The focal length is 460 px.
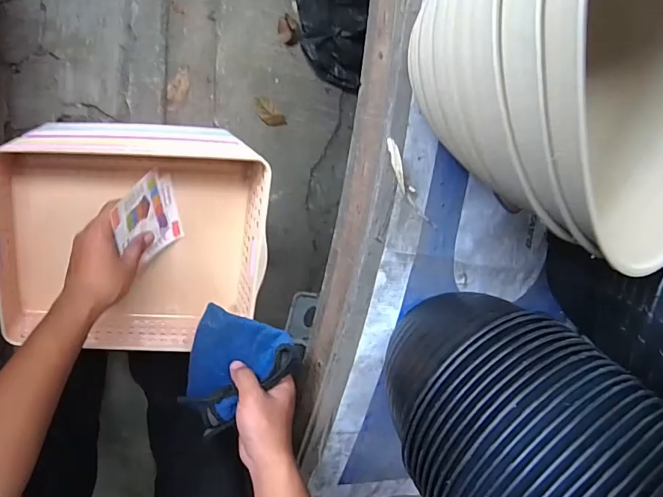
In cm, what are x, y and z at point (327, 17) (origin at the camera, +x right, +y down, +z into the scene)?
(1.5, -42.4, 78.3)

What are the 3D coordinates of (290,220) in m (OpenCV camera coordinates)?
(-0.085, -0.057, 0.951)

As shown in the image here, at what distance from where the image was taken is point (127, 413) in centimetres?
98.6

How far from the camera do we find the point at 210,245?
0.632 m

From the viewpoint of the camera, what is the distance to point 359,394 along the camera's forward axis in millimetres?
521

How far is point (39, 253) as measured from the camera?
0.543 metres

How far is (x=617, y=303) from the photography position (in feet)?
1.286

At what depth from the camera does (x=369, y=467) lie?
57.9cm

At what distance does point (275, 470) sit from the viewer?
1.342 feet

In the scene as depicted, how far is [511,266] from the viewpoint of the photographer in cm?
53.8

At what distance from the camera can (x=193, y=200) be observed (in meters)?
0.599

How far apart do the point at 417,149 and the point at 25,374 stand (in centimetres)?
41.8

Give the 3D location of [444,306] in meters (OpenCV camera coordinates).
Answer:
(0.121, 0.058, 0.473)
